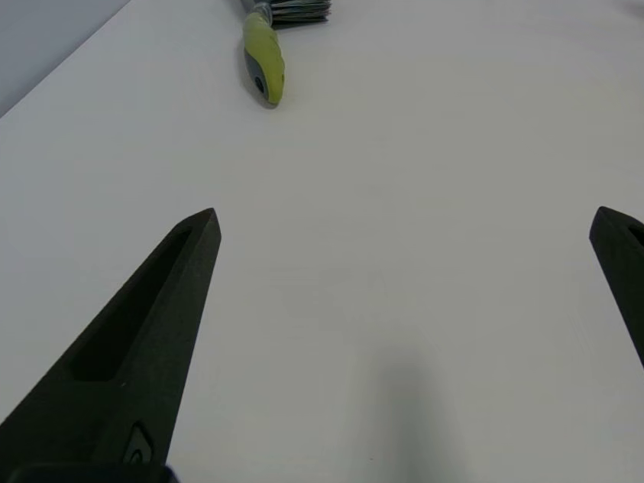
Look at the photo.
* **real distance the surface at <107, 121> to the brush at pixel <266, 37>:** 13.3 cm
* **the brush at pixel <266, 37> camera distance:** 38.6 cm
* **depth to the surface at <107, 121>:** 37.8 cm
